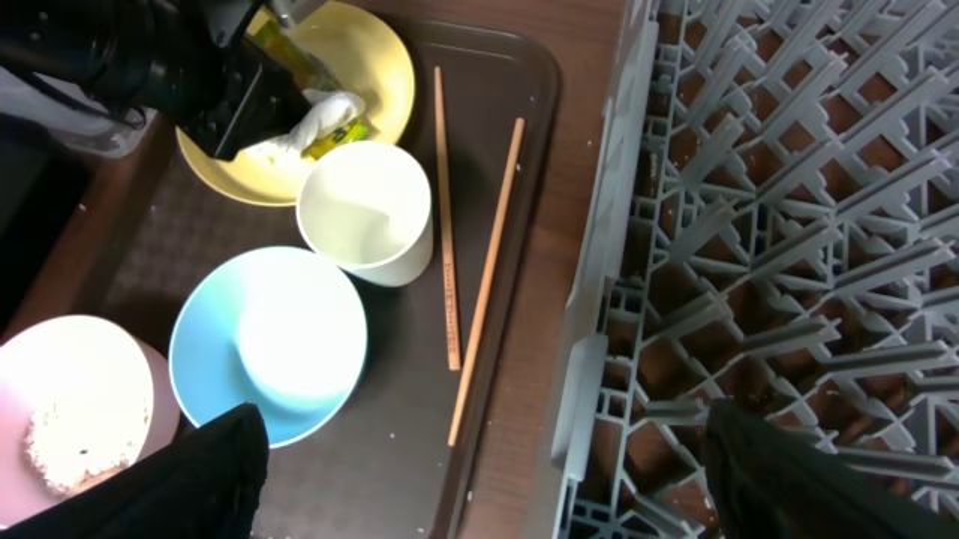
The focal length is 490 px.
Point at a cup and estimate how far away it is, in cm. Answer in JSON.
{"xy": [364, 201], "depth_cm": 32.9}
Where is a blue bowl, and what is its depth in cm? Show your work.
Position in the image: (277, 279)
Opposite edges: (178, 317), (362, 369)
Size in pixels = √((362 − 178)² + (369 − 317)²) = 191 px
Real size ≈ 11.5 cm
Distance from the camera = focal length × real size ÷ size in pixels = 490 × 11.5 ÷ 191 = 29.5 cm
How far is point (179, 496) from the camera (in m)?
0.069
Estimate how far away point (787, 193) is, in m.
0.331
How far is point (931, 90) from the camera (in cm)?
27.5
